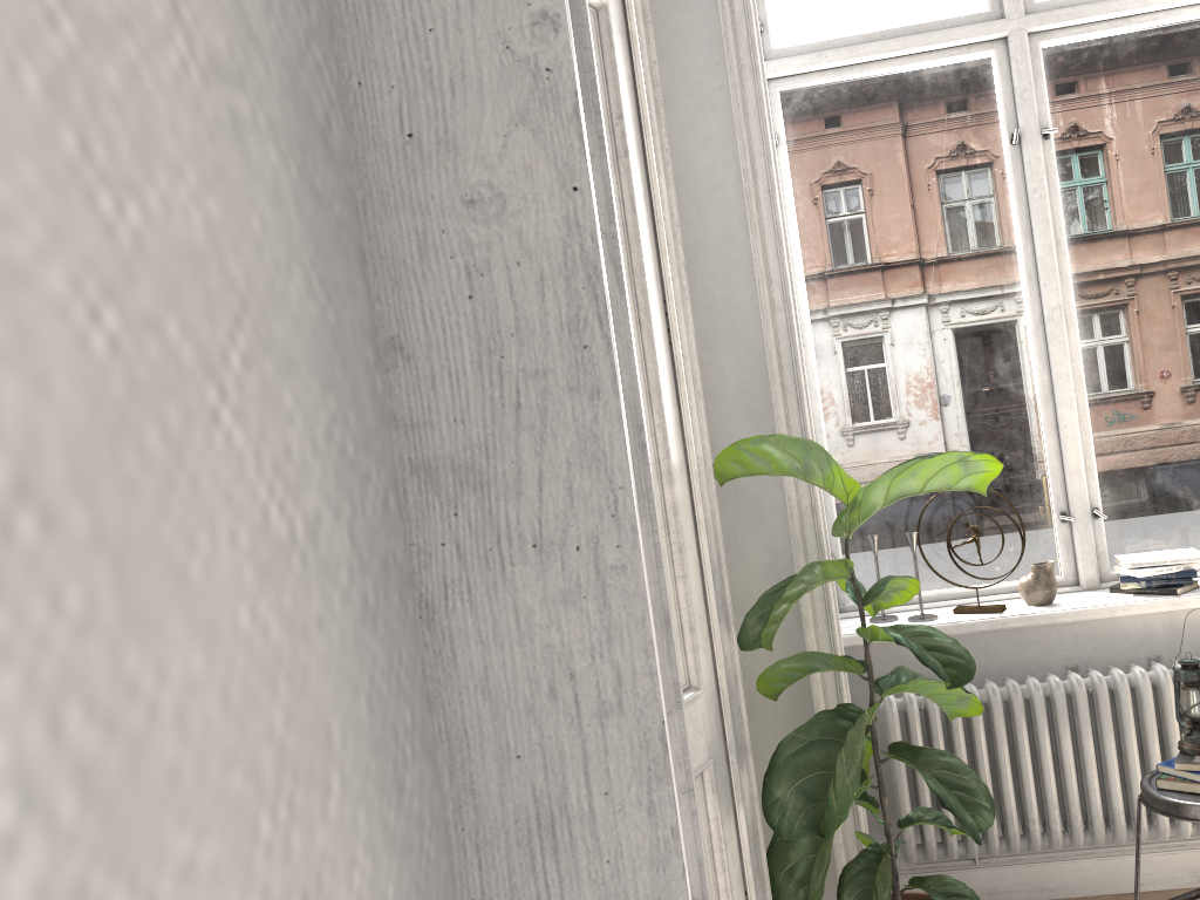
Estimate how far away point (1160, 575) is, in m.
3.373
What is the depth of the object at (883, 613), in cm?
350.8
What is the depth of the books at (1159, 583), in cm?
338.6
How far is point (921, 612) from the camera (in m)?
3.391
